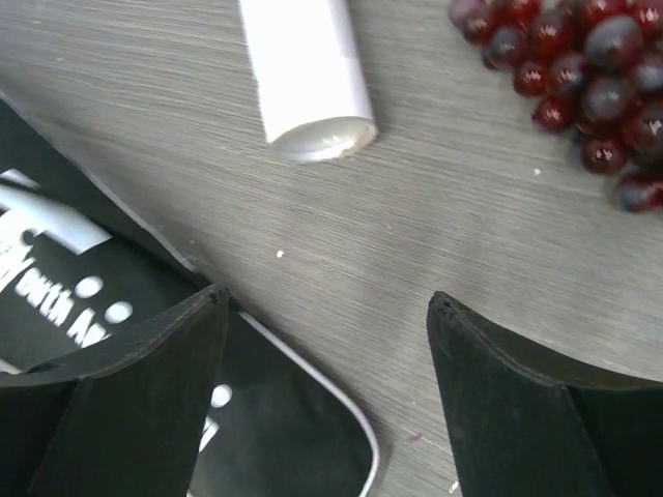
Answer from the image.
(1) Estimate the distance between the camera and the spot at (x=349, y=97). In inches, please.
Solution: Roughly 8.8 inches.
(2) If I drew a straight line from the spot at (x=349, y=97) to the spot at (x=542, y=250), how long would it be (inches)?
Solution: Roughly 5.4 inches.
(3) Let me know the depth of the spot at (x=356, y=283). In inches, please.
Solution: Roughly 10.6 inches.
(4) How far is the spot at (x=542, y=250) from where the picture was taken (inches)?
Solution: Roughly 9.0 inches.
(5) Need the closer of the spot at (x=88, y=192) and the spot at (x=90, y=48) to the camera.
Solution: The spot at (x=88, y=192).
(6) Please report the distance between the lens and the spot at (x=236, y=242). In inches, please.
Solution: Roughly 12.1 inches.
(7) Give me the direct distance from the spot at (x=356, y=283) to the spot at (x=236, y=242). In inches, please.
Solution: Roughly 3.9 inches.
